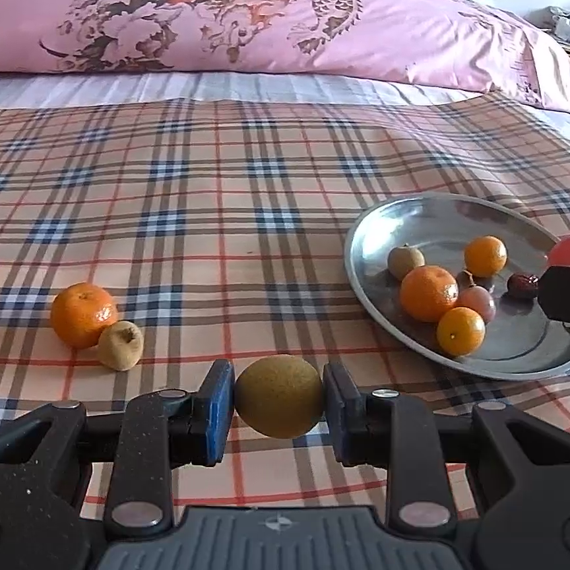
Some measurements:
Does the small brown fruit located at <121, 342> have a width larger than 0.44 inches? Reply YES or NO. YES
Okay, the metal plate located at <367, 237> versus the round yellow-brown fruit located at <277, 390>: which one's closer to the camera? The round yellow-brown fruit
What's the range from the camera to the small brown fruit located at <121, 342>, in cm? About 27.2 centimetres
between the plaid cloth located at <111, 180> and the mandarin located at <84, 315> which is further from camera The plaid cloth
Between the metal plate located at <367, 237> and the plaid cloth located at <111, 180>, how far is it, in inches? About 10.1 inches
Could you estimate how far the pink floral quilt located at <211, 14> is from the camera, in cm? About 77.6 centimetres
